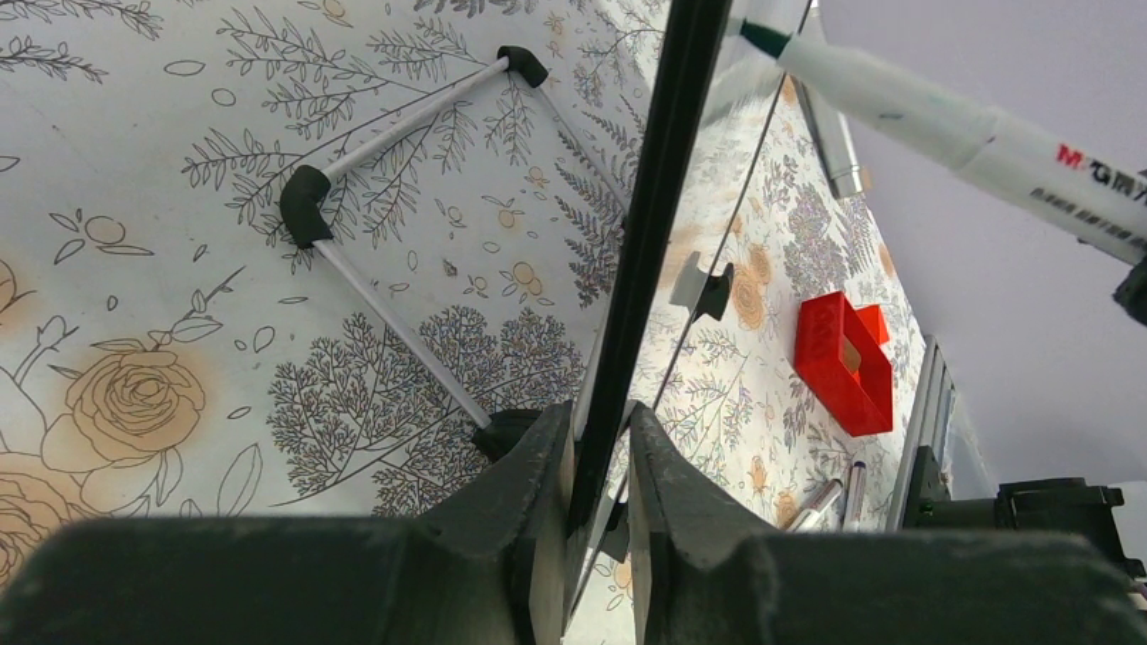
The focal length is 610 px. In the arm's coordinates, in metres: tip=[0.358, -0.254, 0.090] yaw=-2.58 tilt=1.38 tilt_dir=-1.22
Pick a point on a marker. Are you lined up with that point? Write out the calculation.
Marker: at (1086, 195)
Going straight down, the gripper lands at: (596, 419)
Offset right in the image ≈ -0.012 m, after correcting for the viewing angle (in raw pixels, the point is right of the landing spot)
Offset up in the image ≈ 0.007 m
Image right, in the arm's axes = (cos(yaw), sin(yaw)) = (cos(-2.58), sin(-2.58)) = (-0.846, -0.533)
Image up, in the arm's axes = (-sin(yaw), cos(yaw)) = (0.533, -0.846)
Move = offset right × image right + offset up × image up = -0.012 × (-0.846, -0.533) + 0.007 × (0.533, -0.846) = (0.014, 0.000) m
New position = tip + move = (0.358, -0.254) + (0.014, 0.000) = (0.372, -0.254) m
Length of the move = √(0.014² + 0.000²) = 0.014 m
Lined up (within 0.02 m)? 0.014 < 0.02, so yes
